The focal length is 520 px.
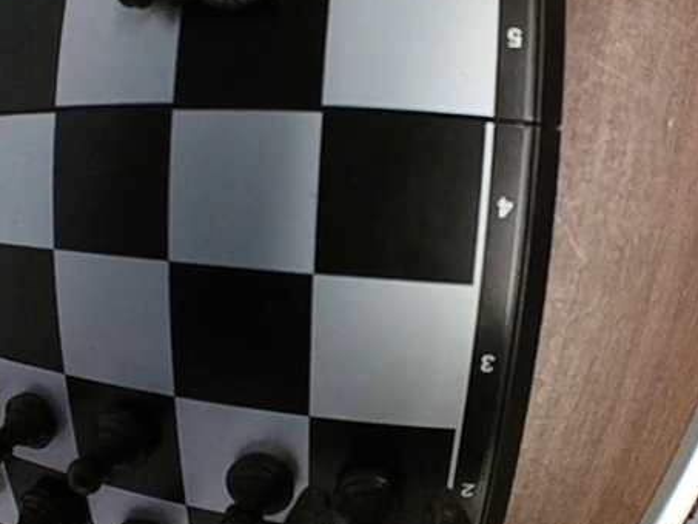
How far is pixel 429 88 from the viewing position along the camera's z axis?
3.67 inches

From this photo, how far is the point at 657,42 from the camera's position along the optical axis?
99 millimetres

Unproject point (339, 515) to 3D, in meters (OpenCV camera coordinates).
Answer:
(-0.002, 0.055, 0.105)

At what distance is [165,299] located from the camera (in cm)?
10.8

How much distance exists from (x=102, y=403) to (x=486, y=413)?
90 mm

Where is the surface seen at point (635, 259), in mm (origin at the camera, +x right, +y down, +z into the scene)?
(67, 0, 109)

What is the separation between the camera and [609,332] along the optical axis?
11.3 cm

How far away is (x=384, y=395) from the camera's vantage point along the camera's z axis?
0.11m

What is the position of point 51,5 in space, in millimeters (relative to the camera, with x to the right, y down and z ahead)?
(-71, -59, 99)

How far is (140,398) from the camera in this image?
0.11 meters

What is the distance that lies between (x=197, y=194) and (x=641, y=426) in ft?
0.40

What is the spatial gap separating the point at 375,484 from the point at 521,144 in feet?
0.25

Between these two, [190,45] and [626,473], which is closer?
[190,45]

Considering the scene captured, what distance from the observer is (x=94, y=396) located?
0.12 meters

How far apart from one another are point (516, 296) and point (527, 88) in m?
0.04

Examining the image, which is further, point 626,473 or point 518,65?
point 626,473

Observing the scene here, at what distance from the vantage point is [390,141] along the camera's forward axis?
9.6 centimetres

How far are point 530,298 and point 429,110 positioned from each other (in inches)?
1.65

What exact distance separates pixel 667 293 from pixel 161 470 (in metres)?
0.13

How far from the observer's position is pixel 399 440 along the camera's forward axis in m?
0.11
